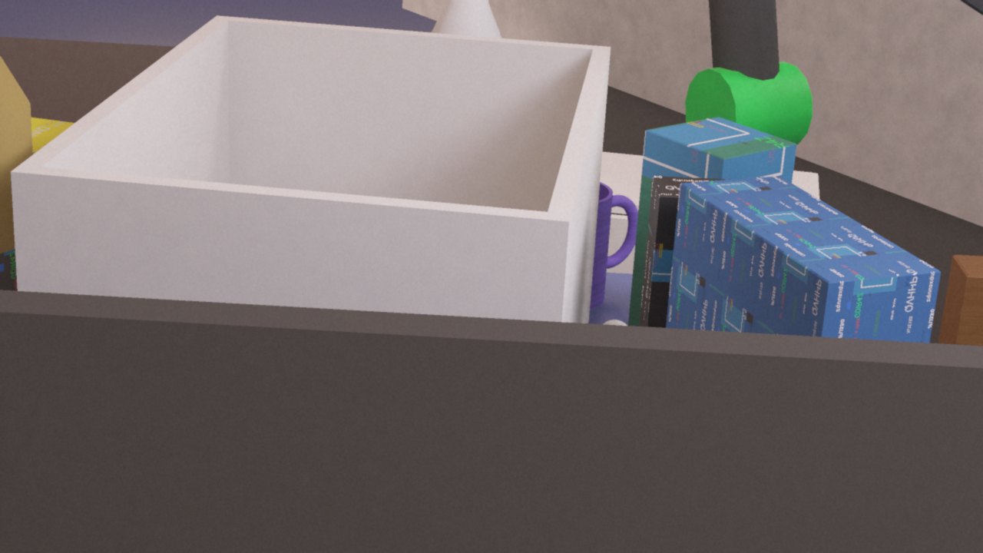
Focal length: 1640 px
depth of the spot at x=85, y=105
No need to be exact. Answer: 4.9 metres.
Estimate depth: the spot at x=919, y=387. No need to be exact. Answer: 0.6 metres.
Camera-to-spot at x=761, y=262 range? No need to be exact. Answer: 0.9 metres.
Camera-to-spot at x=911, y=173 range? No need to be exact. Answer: 4.5 metres.
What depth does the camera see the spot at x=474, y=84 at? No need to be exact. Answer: 1.2 metres.
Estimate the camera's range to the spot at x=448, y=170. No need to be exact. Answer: 1.3 metres.
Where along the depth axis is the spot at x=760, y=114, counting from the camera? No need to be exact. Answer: 1.3 metres.
